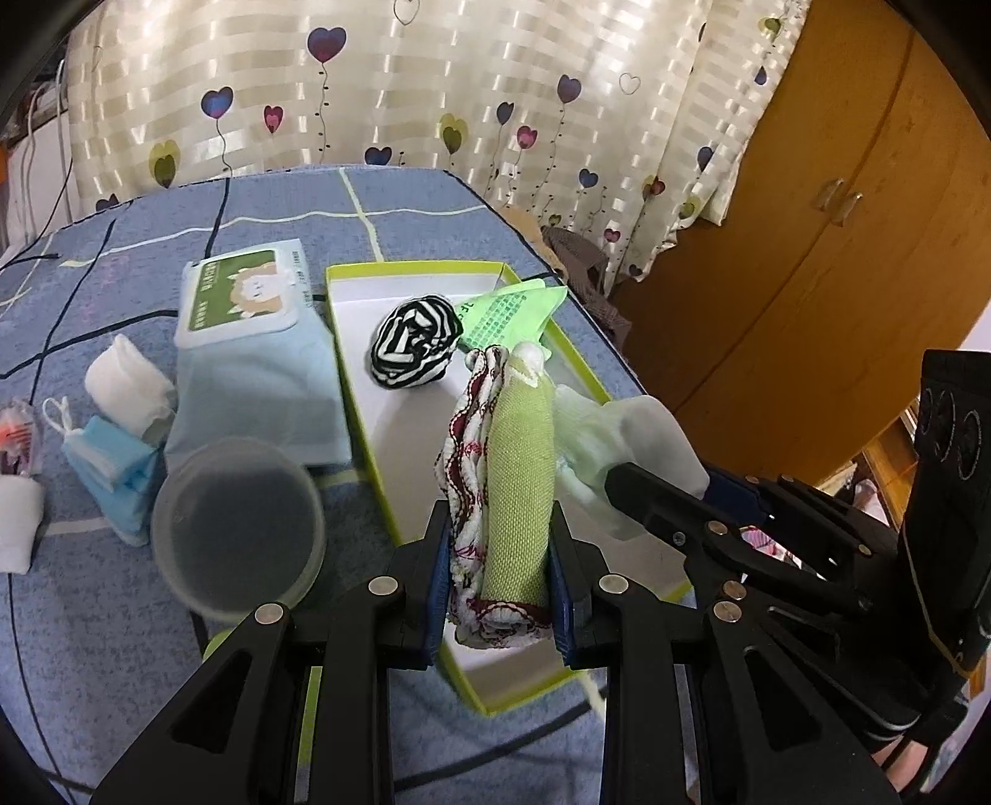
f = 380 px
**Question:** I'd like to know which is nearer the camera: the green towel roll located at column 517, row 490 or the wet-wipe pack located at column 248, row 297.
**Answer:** The green towel roll

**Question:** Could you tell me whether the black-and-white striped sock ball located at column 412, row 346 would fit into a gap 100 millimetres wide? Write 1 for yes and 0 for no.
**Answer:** 1

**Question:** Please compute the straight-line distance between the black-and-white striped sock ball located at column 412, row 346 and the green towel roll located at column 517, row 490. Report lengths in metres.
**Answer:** 0.147 metres

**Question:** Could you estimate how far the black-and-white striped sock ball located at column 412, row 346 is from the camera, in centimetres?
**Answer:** 22.7 centimetres

